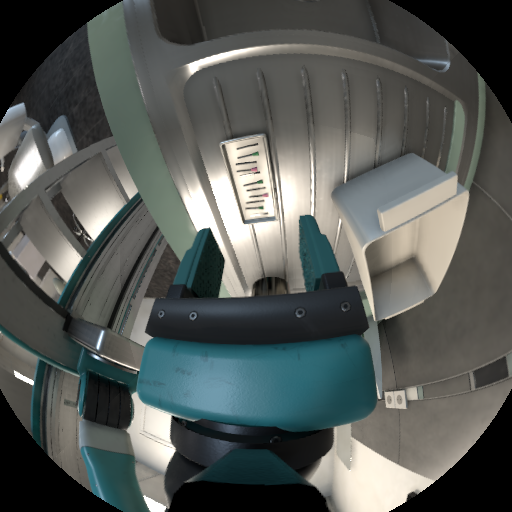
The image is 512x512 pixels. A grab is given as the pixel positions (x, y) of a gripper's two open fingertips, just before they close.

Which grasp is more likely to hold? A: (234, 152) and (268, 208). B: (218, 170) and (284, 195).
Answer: B

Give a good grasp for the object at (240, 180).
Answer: [[223, 187], [282, 177]]

